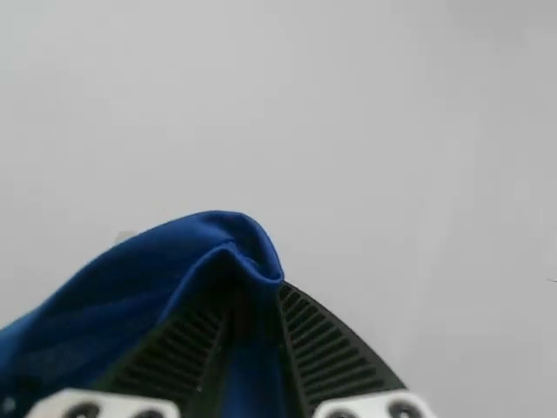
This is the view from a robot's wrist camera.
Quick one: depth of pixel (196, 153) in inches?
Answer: 20.6
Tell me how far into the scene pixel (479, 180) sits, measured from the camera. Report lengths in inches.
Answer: 23.6
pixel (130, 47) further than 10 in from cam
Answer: yes
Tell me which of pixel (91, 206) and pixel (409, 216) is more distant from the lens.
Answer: pixel (409, 216)
